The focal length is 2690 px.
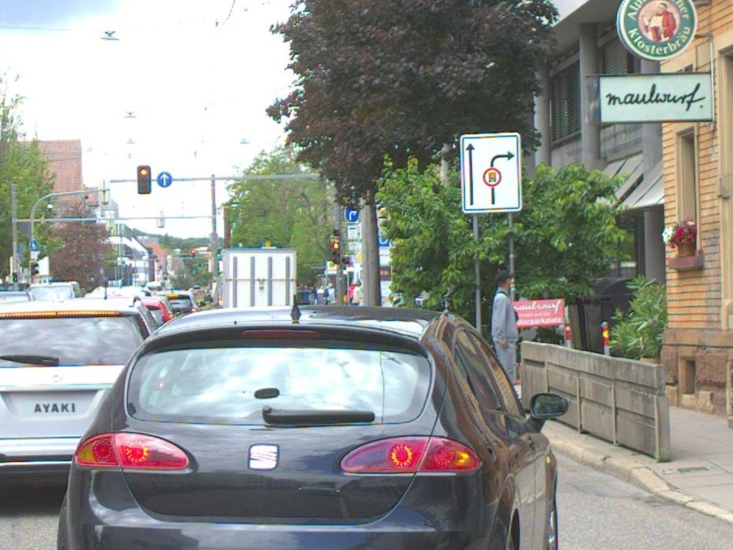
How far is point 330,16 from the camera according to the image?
4894cm

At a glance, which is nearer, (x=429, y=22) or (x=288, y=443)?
(x=288, y=443)

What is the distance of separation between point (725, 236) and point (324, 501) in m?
19.6

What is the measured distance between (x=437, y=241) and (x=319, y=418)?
101 ft

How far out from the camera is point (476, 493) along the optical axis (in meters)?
9.47

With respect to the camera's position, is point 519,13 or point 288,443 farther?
point 519,13

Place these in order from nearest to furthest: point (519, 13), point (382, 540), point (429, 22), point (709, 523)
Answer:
point (382, 540), point (709, 523), point (519, 13), point (429, 22)

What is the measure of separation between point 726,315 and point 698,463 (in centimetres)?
700

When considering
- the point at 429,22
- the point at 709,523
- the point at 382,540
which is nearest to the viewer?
the point at 382,540

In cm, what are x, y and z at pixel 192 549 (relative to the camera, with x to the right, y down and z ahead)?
(-61, 95, 938)

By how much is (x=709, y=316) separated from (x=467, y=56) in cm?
1862

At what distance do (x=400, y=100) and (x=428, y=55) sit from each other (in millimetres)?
976

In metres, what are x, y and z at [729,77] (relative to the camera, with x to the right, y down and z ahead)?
(3.71, -2.00, 27.81)

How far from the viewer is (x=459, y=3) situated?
1866 inches

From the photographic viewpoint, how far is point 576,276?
137 feet

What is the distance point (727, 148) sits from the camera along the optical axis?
28454 mm

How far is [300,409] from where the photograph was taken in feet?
33.2

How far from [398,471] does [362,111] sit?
1974 inches

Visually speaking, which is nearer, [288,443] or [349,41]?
[288,443]

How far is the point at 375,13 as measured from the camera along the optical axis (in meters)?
48.5

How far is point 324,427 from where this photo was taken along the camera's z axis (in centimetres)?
954

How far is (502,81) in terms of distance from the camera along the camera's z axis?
46.5 m

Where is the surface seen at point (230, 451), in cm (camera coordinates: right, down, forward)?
(-48, 62, 952)
